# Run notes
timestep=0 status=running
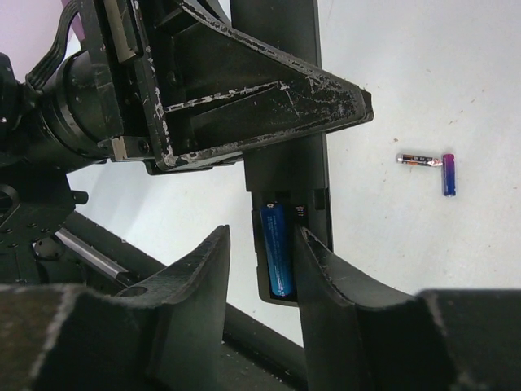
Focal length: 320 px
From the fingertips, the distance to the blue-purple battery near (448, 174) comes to 10.0 in.
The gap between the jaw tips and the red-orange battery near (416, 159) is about 9.8 in.
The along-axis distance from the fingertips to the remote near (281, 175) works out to 0.7 in.
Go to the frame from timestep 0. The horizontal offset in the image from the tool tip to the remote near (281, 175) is 0.4 in right.
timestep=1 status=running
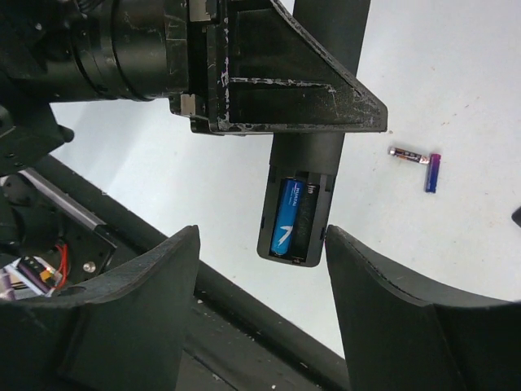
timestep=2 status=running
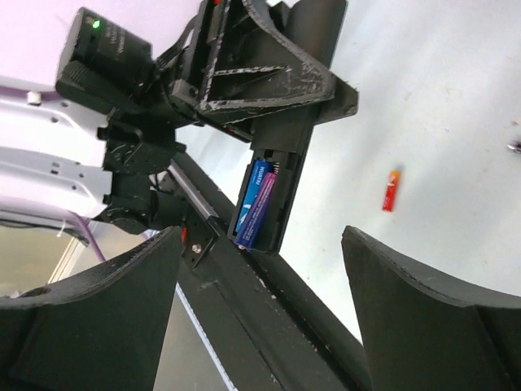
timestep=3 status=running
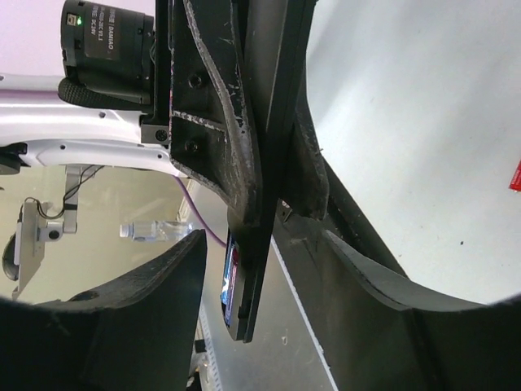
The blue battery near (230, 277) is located 1.0 in from the end effector's fingertips.
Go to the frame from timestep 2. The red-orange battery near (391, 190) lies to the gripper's right.
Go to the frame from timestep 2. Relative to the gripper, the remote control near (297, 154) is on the right.
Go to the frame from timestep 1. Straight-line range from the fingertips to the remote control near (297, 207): 1.5 in.
